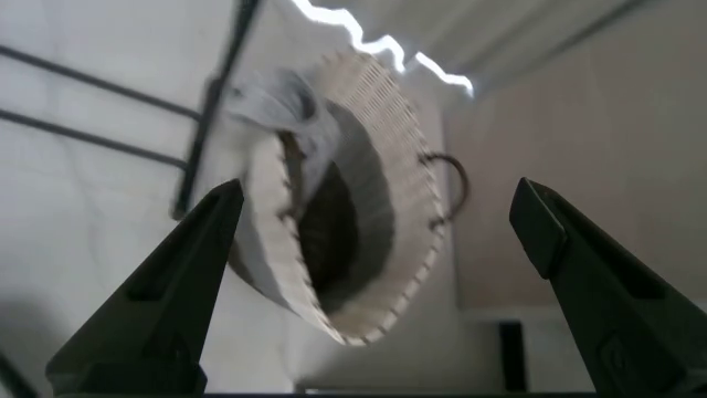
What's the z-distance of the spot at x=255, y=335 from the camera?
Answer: Approximately 88.4 cm
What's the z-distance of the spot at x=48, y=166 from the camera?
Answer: Approximately 75.0 cm
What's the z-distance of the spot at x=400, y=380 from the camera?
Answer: Approximately 104.7 cm
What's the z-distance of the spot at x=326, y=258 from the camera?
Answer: Approximately 96.0 cm
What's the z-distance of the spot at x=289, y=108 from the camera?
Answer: Approximately 50.5 cm
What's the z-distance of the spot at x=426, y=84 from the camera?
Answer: Approximately 148.7 cm
